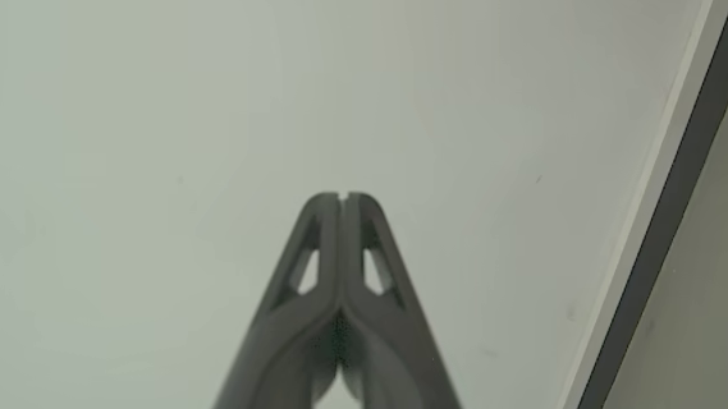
The surface at (665, 1) — depth? Use cm. No need to be exact.
Answer:
63
How far back from the lens is the surface at (58, 51)? Use cm. No need to be exact.
Answer:
61
What distance separates the surface at (557, 212) from the surface at (58, 51)? Use cm. No need to be exact.
Answer:
58
How far back from the lens is the surface at (514, 67)? Use cm. No need to be exact.
Answer:
66
